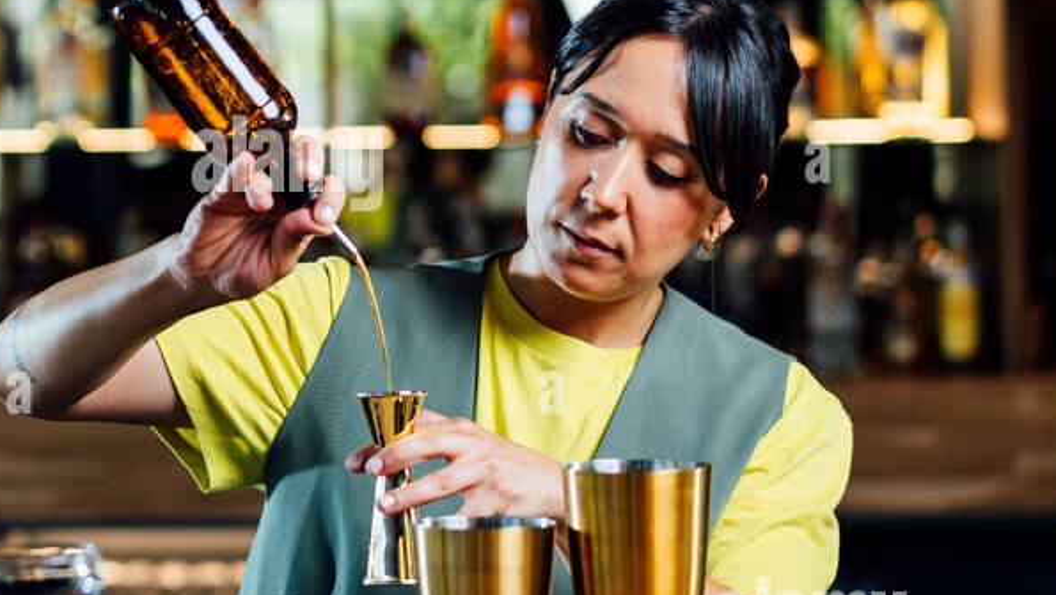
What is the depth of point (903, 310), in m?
4.020
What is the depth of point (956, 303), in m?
3.992
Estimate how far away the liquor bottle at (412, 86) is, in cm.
414.1
